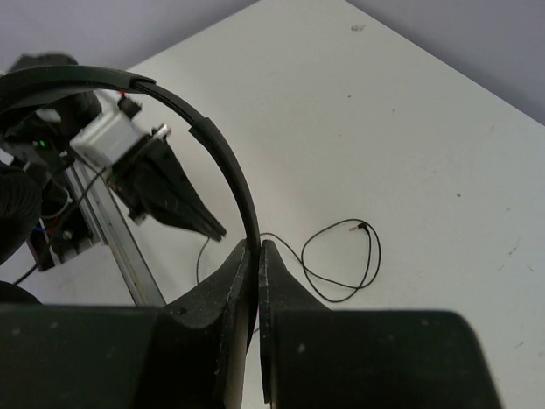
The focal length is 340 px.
From the camera, how far is the spot at (315,199) in inches? 23.1 inches
Find the depth of the spot at (502,161). Use inches. 22.6 inches
The spot at (458,278) is less than 40 inches from camera, true? yes
Give me the depth of the spot at (5,159). Use inches. 20.7 inches
